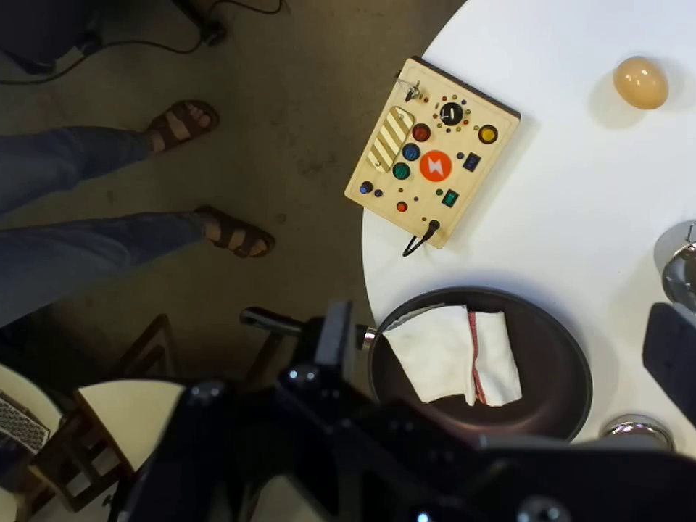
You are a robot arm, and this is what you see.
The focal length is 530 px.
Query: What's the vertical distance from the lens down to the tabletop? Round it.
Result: 67 cm
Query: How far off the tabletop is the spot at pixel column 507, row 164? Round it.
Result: 0 cm
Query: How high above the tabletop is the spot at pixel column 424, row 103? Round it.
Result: 2 cm
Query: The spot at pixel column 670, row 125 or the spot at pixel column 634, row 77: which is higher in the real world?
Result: the spot at pixel column 634, row 77
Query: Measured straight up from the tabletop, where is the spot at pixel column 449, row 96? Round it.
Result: 2 cm
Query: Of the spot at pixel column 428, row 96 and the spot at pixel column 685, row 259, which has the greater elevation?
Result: the spot at pixel column 685, row 259
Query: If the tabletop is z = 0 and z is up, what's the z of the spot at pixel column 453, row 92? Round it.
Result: 2 cm
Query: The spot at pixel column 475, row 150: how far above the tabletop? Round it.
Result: 2 cm
